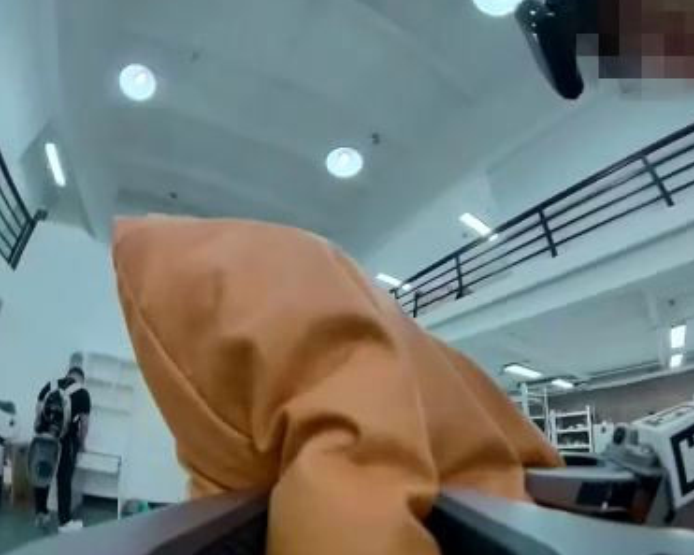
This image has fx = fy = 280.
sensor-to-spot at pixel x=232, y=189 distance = 6.26 meters
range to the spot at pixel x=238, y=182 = 6.11 meters
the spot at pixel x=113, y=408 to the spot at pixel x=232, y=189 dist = 5.03 meters
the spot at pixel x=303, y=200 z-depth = 6.58 meters
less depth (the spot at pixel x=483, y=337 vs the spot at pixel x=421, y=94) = the spot at pixel x=483, y=337
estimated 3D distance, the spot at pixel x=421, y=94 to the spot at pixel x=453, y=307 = 3.49 meters
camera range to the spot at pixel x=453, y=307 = 3.48 meters
